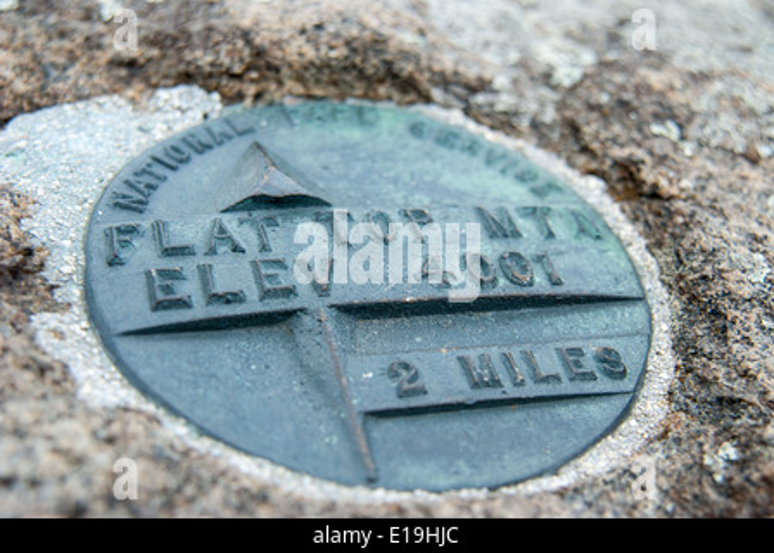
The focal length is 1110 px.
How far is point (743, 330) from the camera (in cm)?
17.7
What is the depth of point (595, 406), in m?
0.170
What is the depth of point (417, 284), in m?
0.177
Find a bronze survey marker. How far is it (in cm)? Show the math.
Location: (367, 336)
Endpoints: (92, 237), (641, 362)
Span in the image = sqrt((641 - 92)**2 + (362 - 237)**2) = 563 px
True span ~ 8.8 cm
Distance = focal length * true span / span in the image = 1110 * 8.8 / 563 = 17.3 cm
